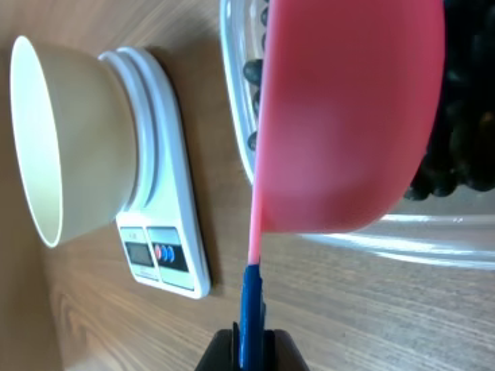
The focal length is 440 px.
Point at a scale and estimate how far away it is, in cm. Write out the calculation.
Location: (155, 220)
Endpoints: (125, 47), (169, 290)
Apparent span = sqrt((169 - 125)^2 + (290 - 47)^2) = 247 px
Real span ≈ 21.4 cm
Distance = focal length * real span / apparent span = 440 * 21.4 / 247 = 38.1 cm
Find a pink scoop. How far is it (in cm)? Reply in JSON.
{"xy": [356, 16], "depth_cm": 8.4}
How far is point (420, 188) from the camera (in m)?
0.132
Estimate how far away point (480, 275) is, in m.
0.177
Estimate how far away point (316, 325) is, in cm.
26.5
